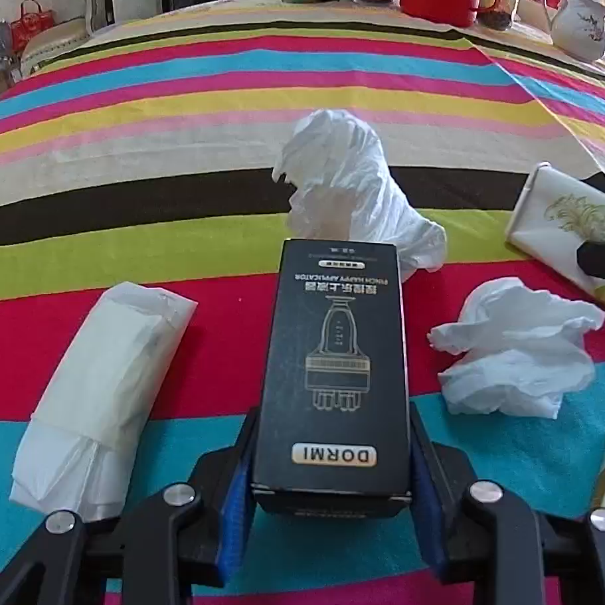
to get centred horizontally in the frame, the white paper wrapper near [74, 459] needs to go right.
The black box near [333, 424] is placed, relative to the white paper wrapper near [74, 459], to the right in this shot.
